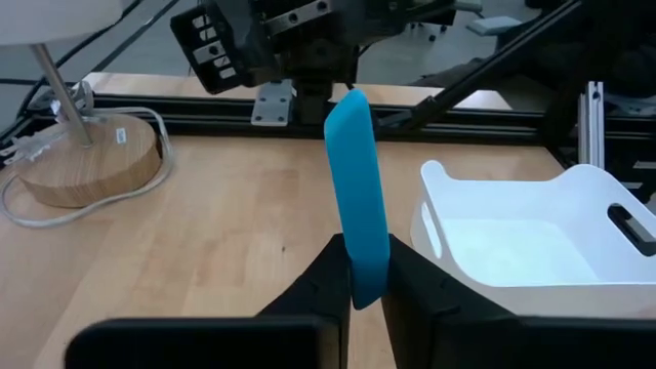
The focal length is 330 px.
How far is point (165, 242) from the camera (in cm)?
32.6
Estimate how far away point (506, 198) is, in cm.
35.5
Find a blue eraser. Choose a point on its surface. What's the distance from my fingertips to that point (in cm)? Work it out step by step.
Where the fingertips would meet: at (361, 245), depth ~ 11.0 cm
Blue eraser: at (346, 127), depth ~ 7.9 cm
Forward = object depth - fingertip depth = 7.9 - 11.0 = -3.1 cm
Right of the fingertips ~ -0.6 cm
Down from the fingertips ~ -3.3 cm
Straight-line distance = sqrt(forward**2 + right**2 + down**2) = sqrt((-3.1)**2 + (-0.6)**2 + (-3.3)**2) = 4.6 cm
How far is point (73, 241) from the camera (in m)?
0.320
